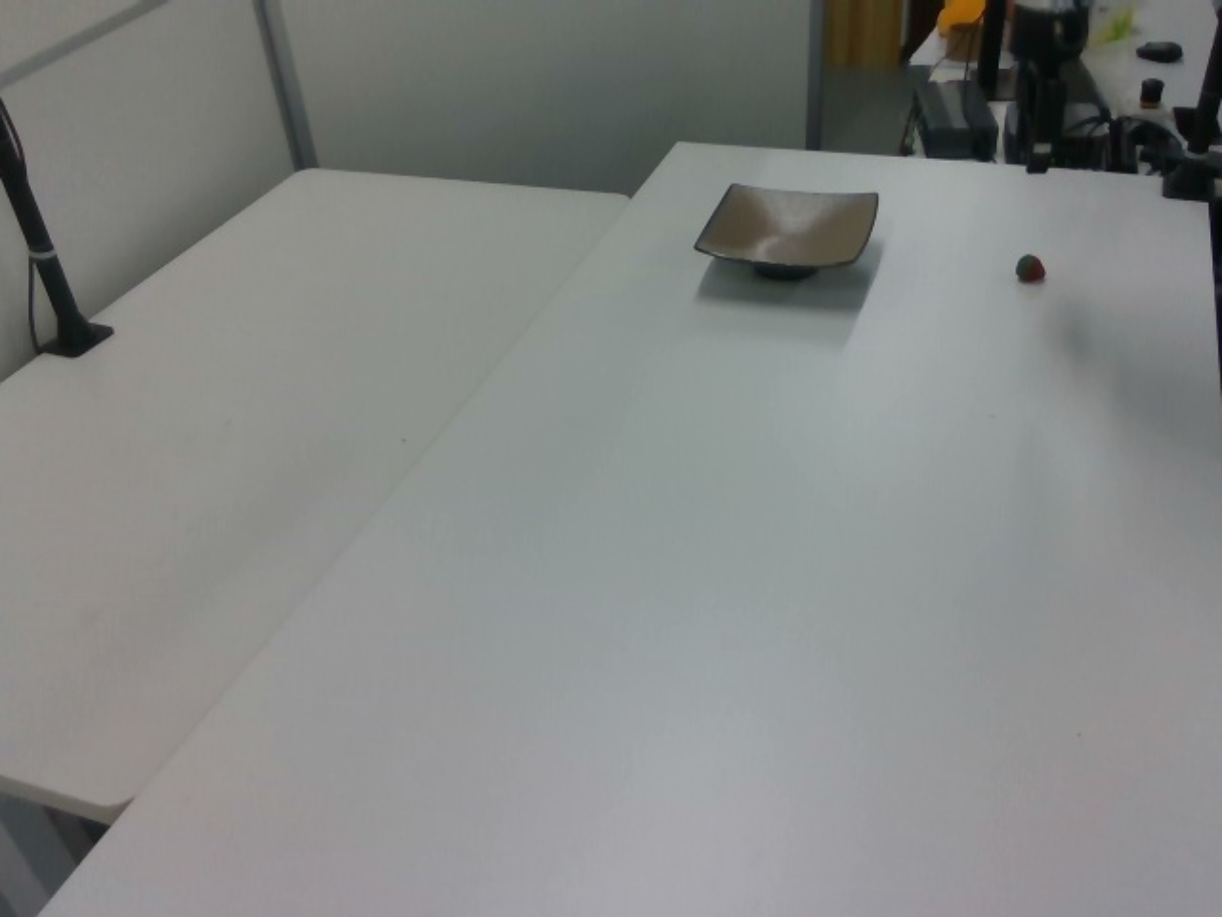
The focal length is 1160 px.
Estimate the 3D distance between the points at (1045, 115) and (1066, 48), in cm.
7.0
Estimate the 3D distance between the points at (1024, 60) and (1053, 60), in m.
0.029
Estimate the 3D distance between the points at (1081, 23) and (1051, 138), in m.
0.116
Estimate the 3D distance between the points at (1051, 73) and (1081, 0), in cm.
7.5
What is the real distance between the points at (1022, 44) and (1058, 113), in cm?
8.3
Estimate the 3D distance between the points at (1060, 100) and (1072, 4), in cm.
9.2
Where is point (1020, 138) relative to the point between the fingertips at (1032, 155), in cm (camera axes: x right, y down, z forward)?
-0.1, -2.8, 3.3
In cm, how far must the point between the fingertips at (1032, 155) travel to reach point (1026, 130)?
4.5
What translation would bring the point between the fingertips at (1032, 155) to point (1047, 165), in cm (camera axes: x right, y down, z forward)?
0.0, 2.2, -4.6
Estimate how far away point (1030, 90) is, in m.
1.240
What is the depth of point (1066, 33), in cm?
119.1
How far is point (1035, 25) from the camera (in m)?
1.195
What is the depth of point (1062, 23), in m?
1.187
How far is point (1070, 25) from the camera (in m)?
1.188
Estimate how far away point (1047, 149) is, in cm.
124.3
